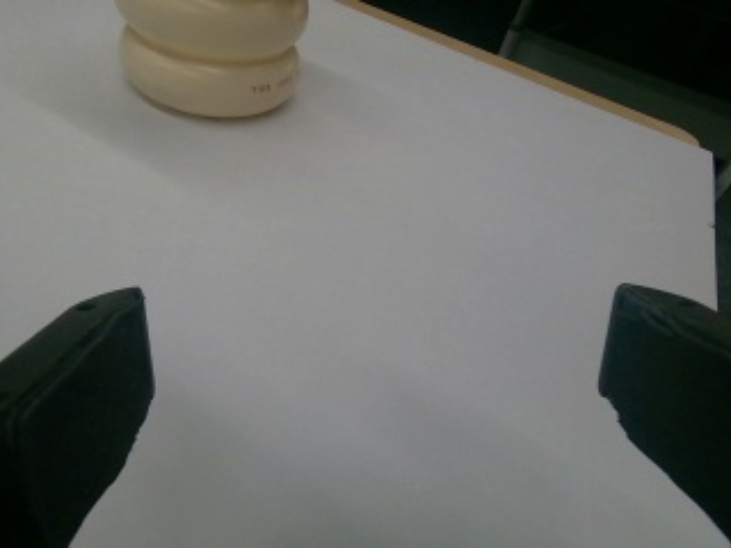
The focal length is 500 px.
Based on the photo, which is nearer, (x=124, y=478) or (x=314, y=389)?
(x=124, y=478)

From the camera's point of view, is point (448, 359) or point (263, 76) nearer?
point (448, 359)

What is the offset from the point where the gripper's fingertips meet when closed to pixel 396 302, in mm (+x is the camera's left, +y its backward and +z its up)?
(-11, -94, -5)

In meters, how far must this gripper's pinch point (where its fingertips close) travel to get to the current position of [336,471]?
0.066

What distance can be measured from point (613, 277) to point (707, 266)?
0.229 feet

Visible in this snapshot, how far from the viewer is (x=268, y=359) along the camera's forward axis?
17.2cm

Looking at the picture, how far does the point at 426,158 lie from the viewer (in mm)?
299

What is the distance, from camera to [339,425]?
6.34 inches

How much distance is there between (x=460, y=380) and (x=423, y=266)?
60 mm

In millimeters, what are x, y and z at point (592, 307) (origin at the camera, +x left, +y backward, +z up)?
(-104, -236, -15)

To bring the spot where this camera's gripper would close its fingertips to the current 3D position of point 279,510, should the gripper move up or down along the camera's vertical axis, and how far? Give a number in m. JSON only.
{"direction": "down", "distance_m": 0.060}

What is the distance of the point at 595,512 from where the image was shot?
162mm

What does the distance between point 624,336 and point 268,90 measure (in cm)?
23.6

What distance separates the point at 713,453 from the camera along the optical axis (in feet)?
0.232

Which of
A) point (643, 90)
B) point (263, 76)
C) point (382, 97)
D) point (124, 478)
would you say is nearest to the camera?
point (124, 478)

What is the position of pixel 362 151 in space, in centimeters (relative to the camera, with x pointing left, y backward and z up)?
(0.2, -28.8, 7.1)

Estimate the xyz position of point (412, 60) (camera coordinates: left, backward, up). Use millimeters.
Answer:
(-38, -413, 177)

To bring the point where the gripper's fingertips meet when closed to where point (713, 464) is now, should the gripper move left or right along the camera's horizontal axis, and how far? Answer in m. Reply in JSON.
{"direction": "right", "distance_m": 0.046}

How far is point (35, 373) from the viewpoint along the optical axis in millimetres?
60

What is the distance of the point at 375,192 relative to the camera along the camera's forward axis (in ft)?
0.855

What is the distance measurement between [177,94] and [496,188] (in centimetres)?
18.5

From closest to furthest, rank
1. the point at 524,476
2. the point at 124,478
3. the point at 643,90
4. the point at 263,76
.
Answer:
the point at 124,478
the point at 524,476
the point at 263,76
the point at 643,90

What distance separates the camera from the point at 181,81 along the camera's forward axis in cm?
25.3

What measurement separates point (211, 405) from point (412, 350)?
0.077 m

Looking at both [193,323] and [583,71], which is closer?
[193,323]

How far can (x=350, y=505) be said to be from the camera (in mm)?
144

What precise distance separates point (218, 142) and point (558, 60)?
172.2 centimetres
